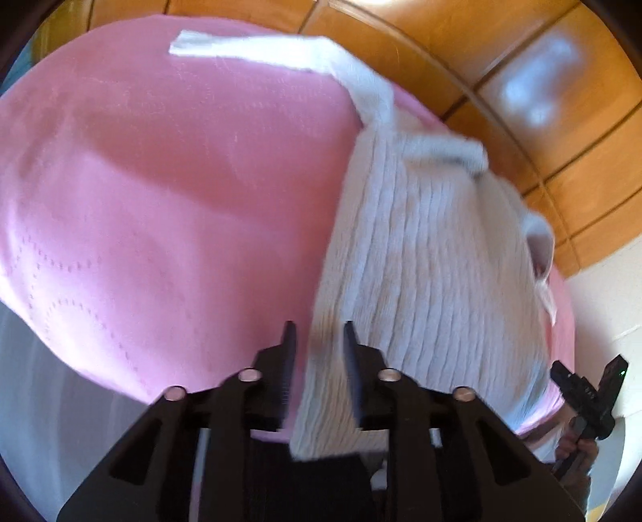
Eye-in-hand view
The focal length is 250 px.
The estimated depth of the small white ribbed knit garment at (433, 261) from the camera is 7.2in.
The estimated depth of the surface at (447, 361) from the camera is 6.1in.
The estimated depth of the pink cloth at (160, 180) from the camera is 5.3in.
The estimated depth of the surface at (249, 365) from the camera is 4.8in.
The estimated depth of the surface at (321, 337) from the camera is 5.4in.
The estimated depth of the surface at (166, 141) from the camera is 5.8in.
